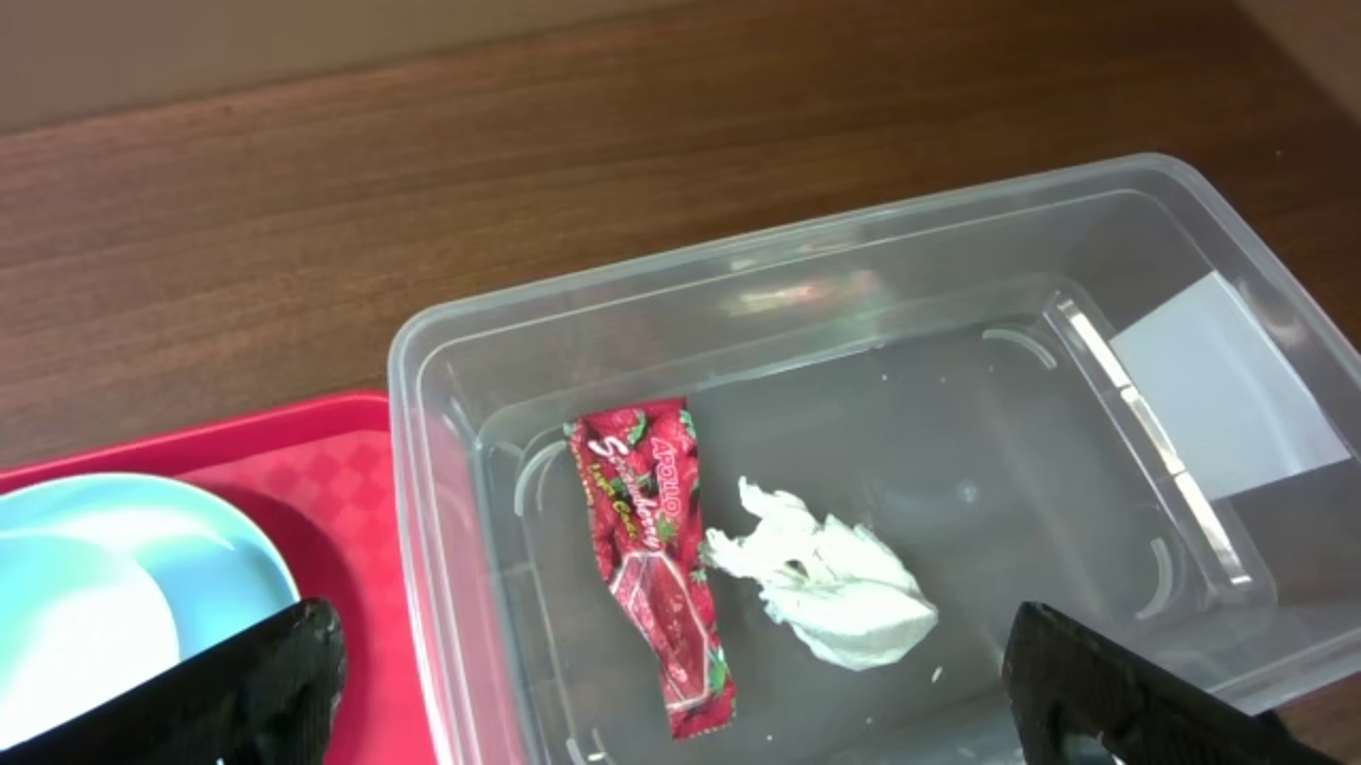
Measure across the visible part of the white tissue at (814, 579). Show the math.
Real span ~ 5.0 cm
Edges: (778, 622), (861, 524)
Span in the image = sqrt((861 - 778)**2 + (622 - 524)**2) = 128 px
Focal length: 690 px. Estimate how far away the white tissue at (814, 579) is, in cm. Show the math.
Distance from the camera = focal length * real span / span in the image = 690 * 5.0 / 128 = 27.0 cm
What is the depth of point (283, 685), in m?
0.081
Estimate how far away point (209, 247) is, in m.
0.353
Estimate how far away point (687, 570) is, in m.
0.276
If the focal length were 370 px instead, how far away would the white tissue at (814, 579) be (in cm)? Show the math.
Distance from the camera = focal length * real span / span in the image = 370 * 5.0 / 128 = 14.5 cm
